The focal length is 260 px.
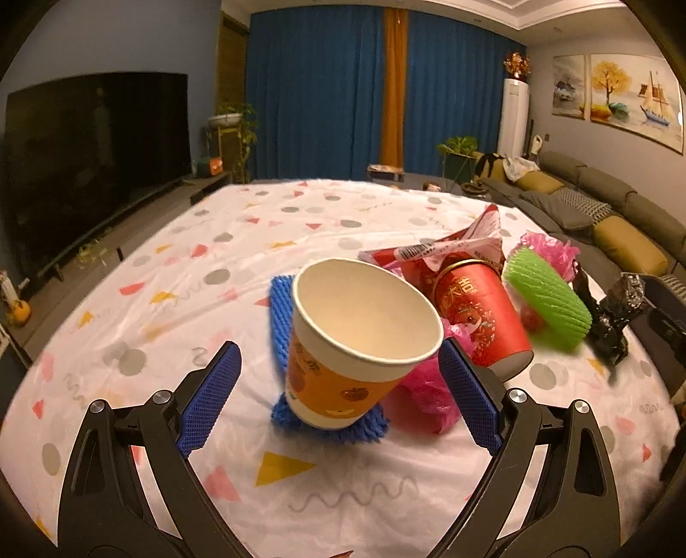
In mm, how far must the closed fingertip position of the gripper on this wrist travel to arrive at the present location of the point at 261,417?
77

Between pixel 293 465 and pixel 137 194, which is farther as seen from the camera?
pixel 137 194

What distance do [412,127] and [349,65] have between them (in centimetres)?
106.9

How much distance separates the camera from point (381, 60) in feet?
7.396

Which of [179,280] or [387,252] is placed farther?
[179,280]

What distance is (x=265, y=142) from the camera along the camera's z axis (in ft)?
9.388

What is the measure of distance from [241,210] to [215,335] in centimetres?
30.6

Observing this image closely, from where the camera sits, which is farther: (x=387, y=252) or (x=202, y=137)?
(x=202, y=137)

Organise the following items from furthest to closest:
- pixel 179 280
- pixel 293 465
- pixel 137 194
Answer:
pixel 137 194 > pixel 179 280 > pixel 293 465

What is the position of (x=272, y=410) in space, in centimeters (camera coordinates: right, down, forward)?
(-4.4, 8.8, 14.8)

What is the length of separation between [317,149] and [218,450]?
3.205 m

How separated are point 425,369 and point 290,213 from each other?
358 mm

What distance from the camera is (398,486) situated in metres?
0.108

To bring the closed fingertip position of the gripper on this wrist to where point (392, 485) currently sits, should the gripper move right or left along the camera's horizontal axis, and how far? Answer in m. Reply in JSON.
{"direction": "right", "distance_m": 0.029}

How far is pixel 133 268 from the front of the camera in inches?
10.93

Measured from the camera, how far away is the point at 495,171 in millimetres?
2193

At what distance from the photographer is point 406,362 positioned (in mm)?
90

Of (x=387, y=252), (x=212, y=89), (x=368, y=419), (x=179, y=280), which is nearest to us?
(x=368, y=419)

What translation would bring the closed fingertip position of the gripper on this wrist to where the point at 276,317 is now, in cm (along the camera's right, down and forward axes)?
(-5.2, 0.1, 7.9)

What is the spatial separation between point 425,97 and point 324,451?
3.343 m

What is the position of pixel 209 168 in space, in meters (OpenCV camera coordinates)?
(-0.994, -0.793, 1.689)

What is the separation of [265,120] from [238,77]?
2.223 ft

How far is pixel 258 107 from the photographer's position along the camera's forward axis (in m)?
2.618

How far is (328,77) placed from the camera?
7.920ft

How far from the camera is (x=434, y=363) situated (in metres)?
0.135

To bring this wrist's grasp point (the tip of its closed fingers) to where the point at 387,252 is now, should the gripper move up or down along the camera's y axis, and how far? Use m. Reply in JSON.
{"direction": "up", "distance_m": 0.052}

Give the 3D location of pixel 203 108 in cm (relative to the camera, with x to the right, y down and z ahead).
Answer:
(-122.0, -146.4, 174.6)
